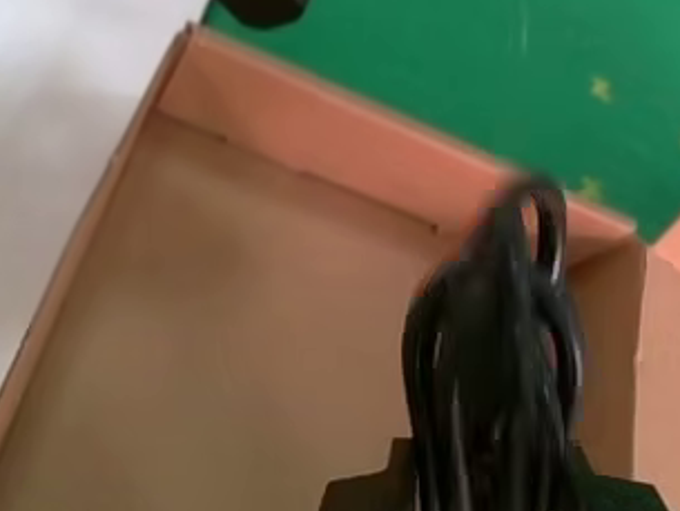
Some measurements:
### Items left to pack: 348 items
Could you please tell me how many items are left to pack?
There are 348 items left to pack.

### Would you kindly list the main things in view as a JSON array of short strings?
["cardboard box", "bundle of black cable", "green surface with yellowish marks", "pale surface", "dark gripper parts"]

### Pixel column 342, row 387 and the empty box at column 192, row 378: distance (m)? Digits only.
0.051

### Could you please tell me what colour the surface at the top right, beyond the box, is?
The surface is green with a few small yellowish marks.

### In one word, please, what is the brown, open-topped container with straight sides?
Box

